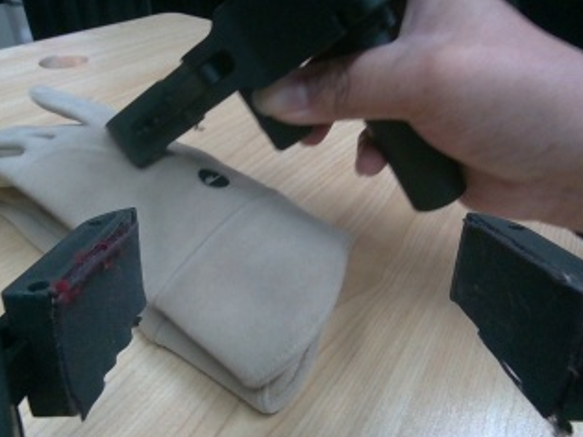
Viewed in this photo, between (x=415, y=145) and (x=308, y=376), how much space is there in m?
0.102

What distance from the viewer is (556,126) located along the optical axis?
129mm

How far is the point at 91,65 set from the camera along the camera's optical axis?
41.3cm

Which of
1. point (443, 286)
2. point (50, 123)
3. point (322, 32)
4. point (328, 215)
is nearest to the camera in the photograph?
point (322, 32)

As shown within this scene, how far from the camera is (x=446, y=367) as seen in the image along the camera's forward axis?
0.175 metres

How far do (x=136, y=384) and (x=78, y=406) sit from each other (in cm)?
9.5

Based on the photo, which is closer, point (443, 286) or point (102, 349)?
point (102, 349)

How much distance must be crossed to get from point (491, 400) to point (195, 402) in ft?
0.384

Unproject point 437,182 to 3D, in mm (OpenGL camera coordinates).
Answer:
(58, 15, -166)

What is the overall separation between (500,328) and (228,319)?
9.6 centimetres

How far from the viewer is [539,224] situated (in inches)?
10.34

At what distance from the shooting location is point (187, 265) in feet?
0.528

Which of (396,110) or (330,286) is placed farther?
(330,286)

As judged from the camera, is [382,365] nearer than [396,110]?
No

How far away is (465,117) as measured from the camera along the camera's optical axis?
0.133 metres

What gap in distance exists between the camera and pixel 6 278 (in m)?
0.184

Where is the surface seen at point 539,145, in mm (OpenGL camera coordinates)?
(78, 23, -133)

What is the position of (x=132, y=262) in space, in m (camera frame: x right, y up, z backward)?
(-0.036, -0.010, -0.088)

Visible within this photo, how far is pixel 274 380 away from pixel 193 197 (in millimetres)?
84

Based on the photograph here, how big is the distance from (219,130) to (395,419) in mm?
245

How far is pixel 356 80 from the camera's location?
0.138 m

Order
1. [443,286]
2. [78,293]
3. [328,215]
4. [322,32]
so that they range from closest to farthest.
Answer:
[78,293] < [322,32] < [443,286] < [328,215]

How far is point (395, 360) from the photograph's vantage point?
0.572ft
